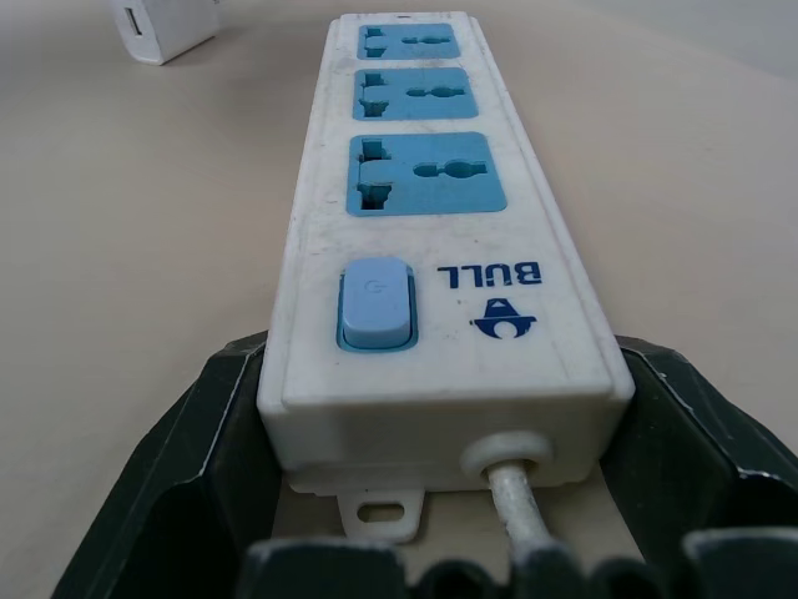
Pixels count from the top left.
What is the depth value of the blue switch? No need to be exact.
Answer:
The blue switch lies at roughly 75 mm from the camera.
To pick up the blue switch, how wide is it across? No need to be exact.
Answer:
Width-wise, the blue switch comes in at 10 mm.
